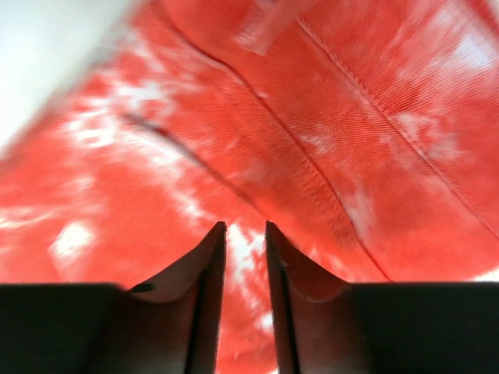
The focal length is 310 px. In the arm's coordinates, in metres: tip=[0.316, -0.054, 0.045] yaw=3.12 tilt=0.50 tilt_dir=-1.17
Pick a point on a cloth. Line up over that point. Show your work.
Cloth: at (338, 121)
Going straight down, the gripper lands at: (248, 219)
Error right in the picture: about 0.039 m
Error up in the picture: about 0.054 m
Picture right, in the arm's axes = (cos(yaw), sin(yaw)) = (cos(3.12), sin(3.12)) = (-1.000, 0.022)
Picture up, in the arm's axes = (-sin(yaw), cos(yaw)) = (-0.022, -1.000)
Move = error right * picture right + error up * picture up = 0.039 * (-1.000, 0.022) + 0.054 * (-0.022, -1.000) = (-0.040, -0.053) m
Goal = tip + move = (0.316, -0.054) + (-0.040, -0.053) = (0.276, -0.107) m
Distance to move = sqrt((-0.040)^2 + (-0.053)^2) = 0.066 m
Lined up to begin with (within 0.02 m)? 0.066 >= 0.02, so no
